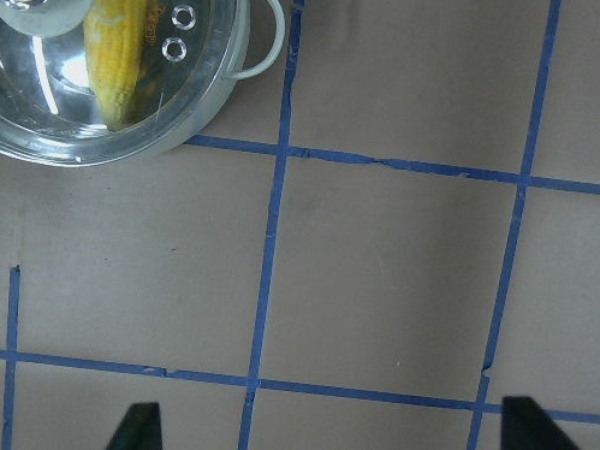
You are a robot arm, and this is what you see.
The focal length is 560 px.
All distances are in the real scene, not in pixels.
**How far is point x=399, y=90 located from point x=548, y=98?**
~5.6 inches

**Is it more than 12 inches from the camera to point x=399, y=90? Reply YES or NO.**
YES

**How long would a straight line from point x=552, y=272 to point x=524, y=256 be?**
~1.3 inches

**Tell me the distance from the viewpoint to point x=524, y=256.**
~22.0 inches

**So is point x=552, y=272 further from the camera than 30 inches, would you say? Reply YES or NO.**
NO

